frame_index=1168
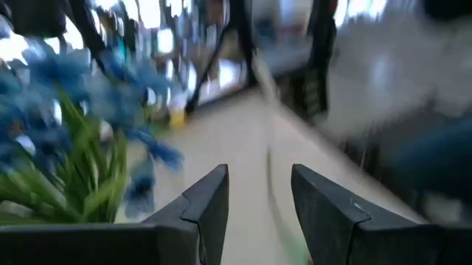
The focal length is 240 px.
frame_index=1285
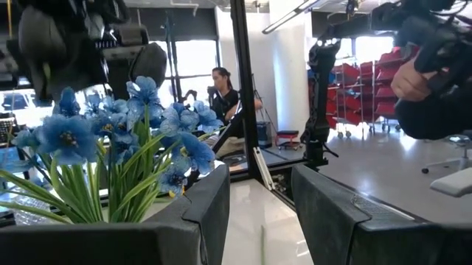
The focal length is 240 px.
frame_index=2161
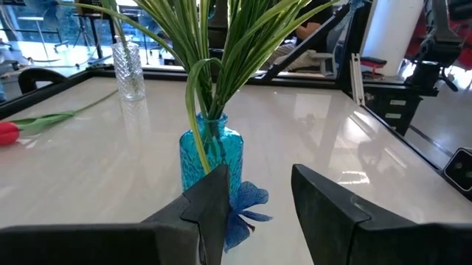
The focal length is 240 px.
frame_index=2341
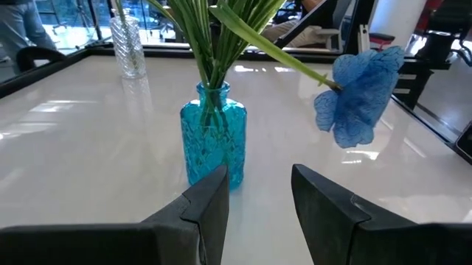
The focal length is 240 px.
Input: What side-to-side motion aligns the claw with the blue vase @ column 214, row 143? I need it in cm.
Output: left: 3.3
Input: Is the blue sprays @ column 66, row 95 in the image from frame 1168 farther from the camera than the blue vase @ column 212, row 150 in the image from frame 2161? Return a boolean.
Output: False
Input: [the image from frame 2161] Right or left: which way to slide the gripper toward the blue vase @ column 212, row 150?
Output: left
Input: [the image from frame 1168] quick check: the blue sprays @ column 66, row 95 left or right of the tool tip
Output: left
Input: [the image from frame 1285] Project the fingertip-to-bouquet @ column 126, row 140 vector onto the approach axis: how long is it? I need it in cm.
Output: 9.0
